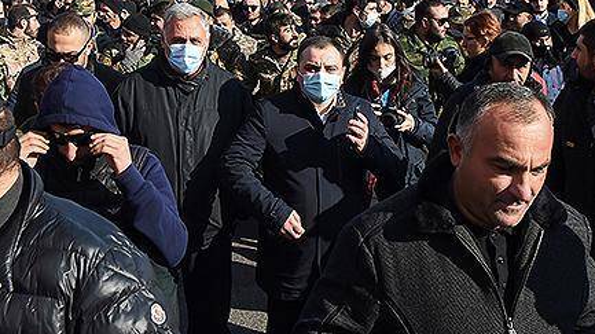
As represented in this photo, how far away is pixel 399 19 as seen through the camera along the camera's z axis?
11.6 meters

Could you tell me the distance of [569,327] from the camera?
2692mm

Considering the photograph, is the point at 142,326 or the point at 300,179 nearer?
the point at 142,326

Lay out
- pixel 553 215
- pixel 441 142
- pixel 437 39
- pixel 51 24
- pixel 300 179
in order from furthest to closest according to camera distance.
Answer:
pixel 437 39
pixel 51 24
pixel 300 179
pixel 441 142
pixel 553 215

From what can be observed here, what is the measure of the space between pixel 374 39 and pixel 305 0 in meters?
11.0

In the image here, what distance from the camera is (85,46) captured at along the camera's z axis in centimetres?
554

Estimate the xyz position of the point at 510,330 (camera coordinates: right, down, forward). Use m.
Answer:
(0.50, 0.38, 2.53)

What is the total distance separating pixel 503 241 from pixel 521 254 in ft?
0.17

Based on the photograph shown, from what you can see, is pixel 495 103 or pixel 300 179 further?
pixel 300 179

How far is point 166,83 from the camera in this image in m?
4.99

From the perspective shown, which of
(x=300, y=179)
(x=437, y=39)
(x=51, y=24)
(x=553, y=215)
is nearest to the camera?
(x=553, y=215)

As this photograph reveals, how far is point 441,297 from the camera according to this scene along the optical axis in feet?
8.30

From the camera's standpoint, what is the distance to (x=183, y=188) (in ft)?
16.3

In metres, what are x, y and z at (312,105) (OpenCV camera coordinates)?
(0.07, -0.28, 4.72)

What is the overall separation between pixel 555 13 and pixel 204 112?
940 cm

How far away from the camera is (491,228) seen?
2557 millimetres

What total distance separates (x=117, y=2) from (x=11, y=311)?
415 inches

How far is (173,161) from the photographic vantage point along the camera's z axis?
195 inches

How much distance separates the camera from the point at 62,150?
3489 millimetres

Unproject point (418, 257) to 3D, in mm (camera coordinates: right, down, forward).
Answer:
(288, 215, 2546)

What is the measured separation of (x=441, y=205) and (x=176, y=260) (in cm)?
125

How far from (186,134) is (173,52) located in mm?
387

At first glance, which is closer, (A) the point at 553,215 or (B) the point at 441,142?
(A) the point at 553,215
